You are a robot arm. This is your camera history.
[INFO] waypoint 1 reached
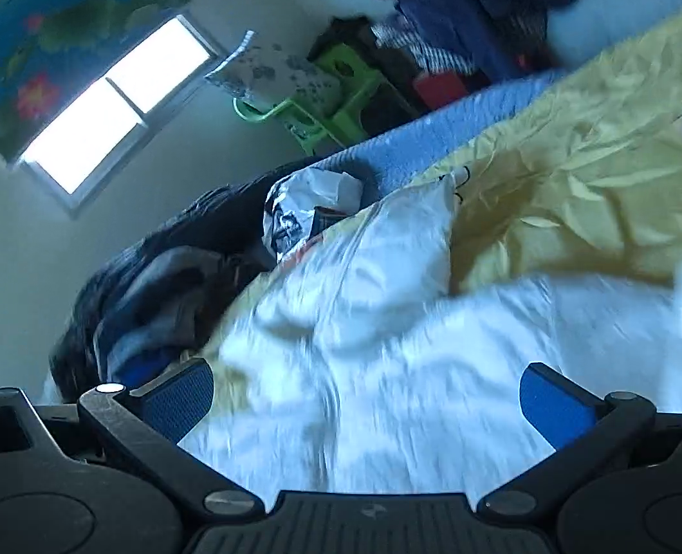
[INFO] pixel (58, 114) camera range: 1.80 m
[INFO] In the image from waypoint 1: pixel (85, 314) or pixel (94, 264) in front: pixel (85, 314)
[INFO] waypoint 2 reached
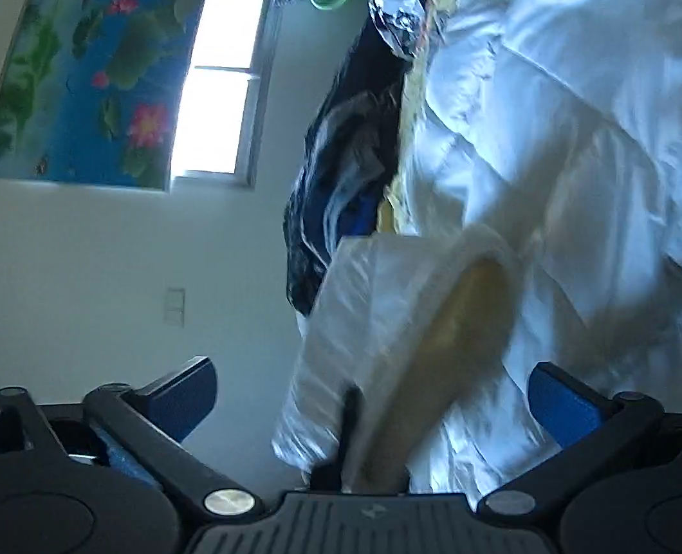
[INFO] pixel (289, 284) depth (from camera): 1.08 m
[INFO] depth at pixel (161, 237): 2.10 m
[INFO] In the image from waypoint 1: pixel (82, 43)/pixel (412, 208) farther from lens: pixel (82, 43)
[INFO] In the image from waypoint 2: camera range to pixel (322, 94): 2.12 m
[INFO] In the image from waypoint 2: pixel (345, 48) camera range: 2.11 m
